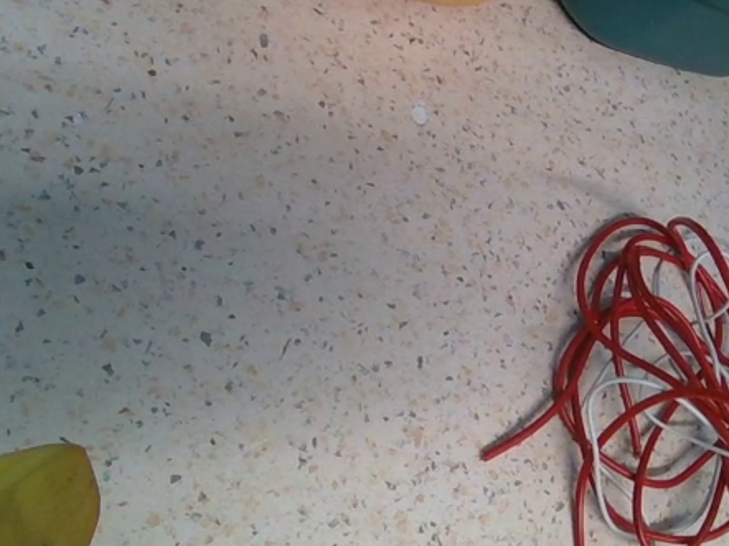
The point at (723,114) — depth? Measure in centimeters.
Approximately 33.0 centimeters.
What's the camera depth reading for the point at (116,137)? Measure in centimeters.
Approximately 19.7 centimeters.
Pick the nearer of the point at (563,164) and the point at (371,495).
The point at (371,495).
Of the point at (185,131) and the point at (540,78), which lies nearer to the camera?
The point at (185,131).
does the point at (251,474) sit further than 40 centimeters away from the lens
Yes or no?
No.
